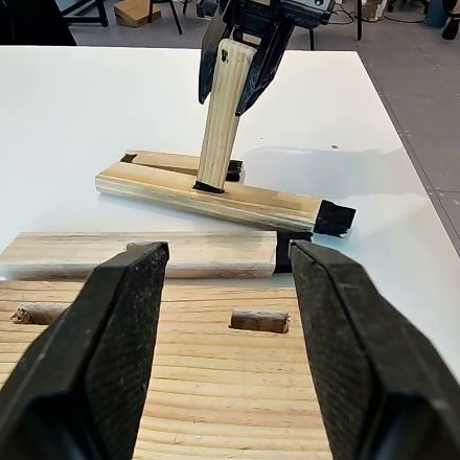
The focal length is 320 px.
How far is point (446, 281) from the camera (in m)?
0.240
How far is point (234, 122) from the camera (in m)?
0.246
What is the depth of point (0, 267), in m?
0.246
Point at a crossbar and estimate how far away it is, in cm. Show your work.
Position in the image: (227, 115)
Edges: (204, 189), (238, 42)
Size in the image = √((238 − 204)² + (189 − 42)²) = 151 px
Actual size ≈ 11.7 cm
Distance from the camera = focal length × actual size / size in the image = 320 × 11.7 / 151 = 24.8 cm
